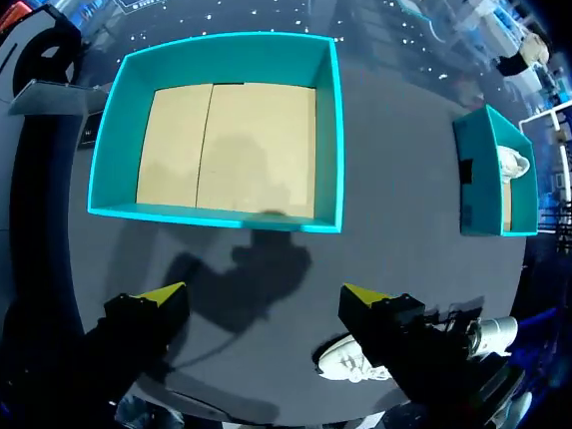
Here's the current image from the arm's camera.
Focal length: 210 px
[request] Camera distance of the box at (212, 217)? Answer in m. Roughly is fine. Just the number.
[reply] 0.24
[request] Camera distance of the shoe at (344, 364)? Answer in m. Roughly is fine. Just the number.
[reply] 0.33
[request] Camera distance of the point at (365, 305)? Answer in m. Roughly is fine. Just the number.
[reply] 0.08
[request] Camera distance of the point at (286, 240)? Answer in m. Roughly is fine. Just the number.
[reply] 0.38
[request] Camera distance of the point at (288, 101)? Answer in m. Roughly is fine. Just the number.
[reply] 0.37
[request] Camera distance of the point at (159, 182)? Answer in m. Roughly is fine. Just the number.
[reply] 0.36
